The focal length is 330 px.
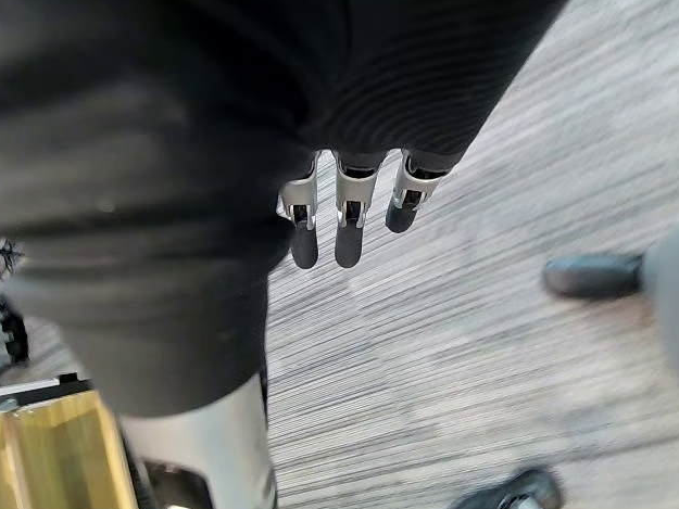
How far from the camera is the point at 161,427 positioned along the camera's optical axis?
0.06 m

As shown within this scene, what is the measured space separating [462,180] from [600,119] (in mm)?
191

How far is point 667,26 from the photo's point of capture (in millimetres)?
453

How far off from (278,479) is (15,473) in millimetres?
462

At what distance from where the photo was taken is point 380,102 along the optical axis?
6.3 centimetres

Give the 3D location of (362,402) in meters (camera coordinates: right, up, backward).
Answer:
(0.040, -0.265, -0.581)

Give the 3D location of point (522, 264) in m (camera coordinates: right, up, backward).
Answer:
(0.271, -0.015, -0.502)

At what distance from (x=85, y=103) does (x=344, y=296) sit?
58.0 centimetres

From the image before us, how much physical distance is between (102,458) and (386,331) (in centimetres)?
68.4

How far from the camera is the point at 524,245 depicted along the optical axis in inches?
19.82

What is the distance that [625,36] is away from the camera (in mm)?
473

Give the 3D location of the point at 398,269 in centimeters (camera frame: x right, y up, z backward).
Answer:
(10.0, -2.7, -57.1)

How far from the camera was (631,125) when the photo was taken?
464mm

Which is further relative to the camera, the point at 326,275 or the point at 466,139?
the point at 326,275

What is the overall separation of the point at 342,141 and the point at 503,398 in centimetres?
54.6

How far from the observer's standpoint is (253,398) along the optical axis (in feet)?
0.22

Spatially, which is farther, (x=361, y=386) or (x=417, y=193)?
(x=361, y=386)

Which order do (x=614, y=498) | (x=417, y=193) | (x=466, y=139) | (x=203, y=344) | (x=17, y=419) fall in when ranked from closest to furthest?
1. (x=203, y=344)
2. (x=466, y=139)
3. (x=417, y=193)
4. (x=614, y=498)
5. (x=17, y=419)

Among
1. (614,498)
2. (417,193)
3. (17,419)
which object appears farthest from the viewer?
(17,419)

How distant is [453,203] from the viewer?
54.5 cm

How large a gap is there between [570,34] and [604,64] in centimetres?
6.7

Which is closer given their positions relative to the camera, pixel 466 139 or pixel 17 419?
pixel 466 139

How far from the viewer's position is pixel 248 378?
0.07 meters
